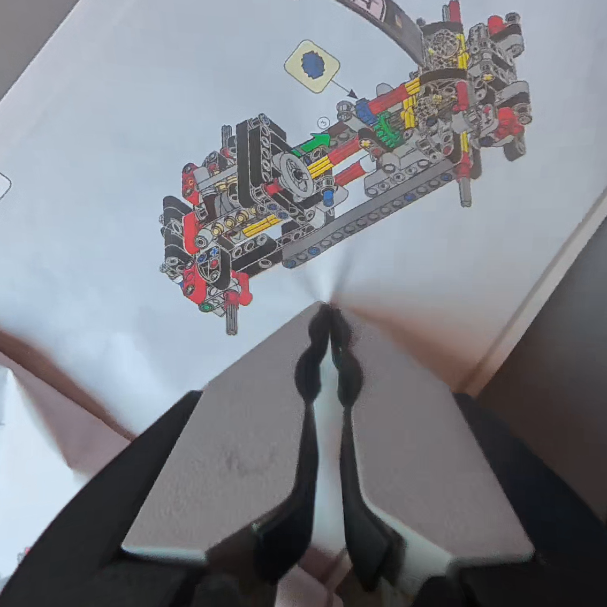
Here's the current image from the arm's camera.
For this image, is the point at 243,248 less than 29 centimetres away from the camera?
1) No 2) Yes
2) Yes
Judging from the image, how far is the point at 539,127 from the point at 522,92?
1.5 centimetres.
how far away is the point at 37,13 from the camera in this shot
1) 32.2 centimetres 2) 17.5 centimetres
2) 17.5 centimetres
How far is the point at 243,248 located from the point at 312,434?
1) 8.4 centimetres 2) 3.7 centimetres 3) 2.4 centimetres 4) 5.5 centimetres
1) 8.4 centimetres
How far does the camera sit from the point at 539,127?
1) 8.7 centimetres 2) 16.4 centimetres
2) 16.4 centimetres
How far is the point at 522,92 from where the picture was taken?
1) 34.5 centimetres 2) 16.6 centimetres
2) 16.6 centimetres
